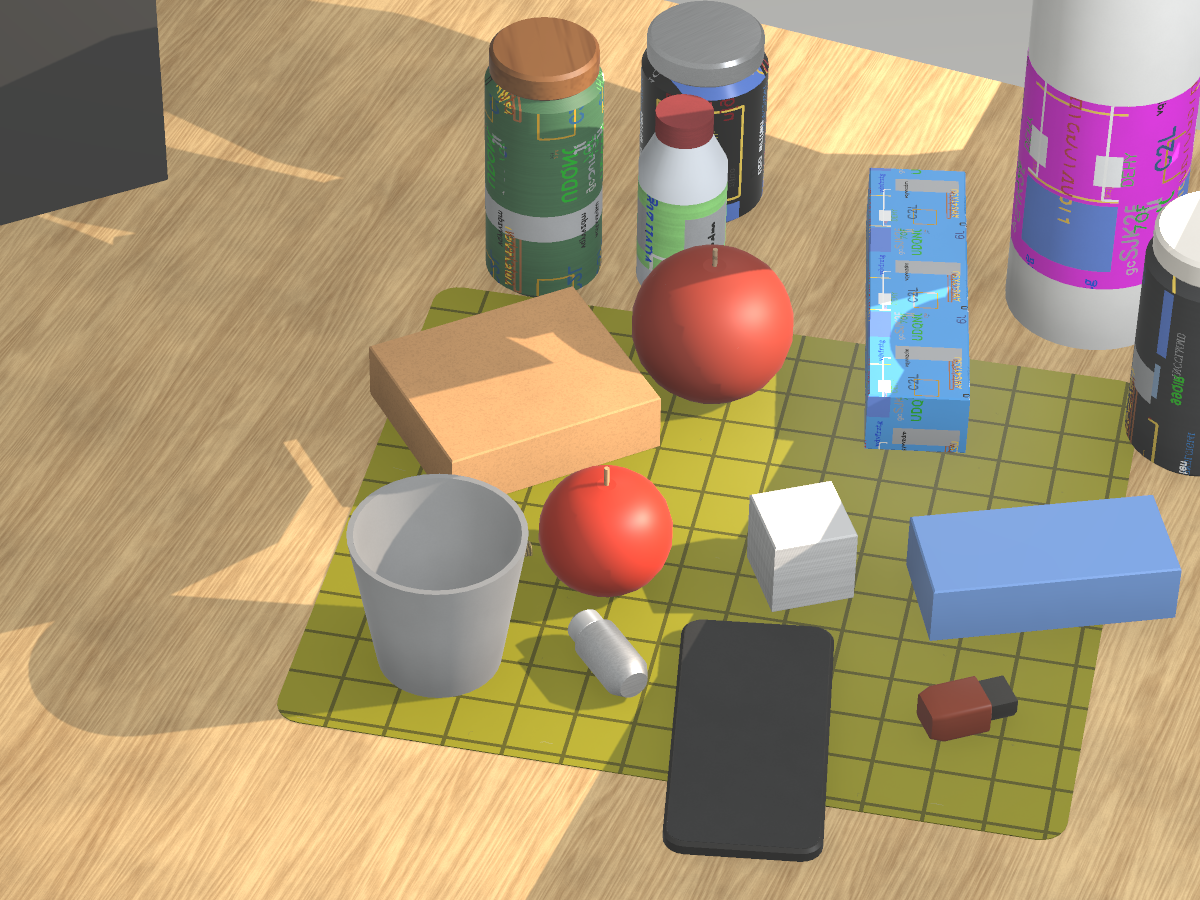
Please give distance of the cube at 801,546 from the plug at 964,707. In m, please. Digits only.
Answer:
0.12
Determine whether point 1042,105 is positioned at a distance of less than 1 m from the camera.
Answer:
no
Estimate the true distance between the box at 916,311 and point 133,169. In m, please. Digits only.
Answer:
0.41
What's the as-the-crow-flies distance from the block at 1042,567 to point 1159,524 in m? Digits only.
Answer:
0.07
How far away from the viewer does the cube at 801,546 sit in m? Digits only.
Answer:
2.00
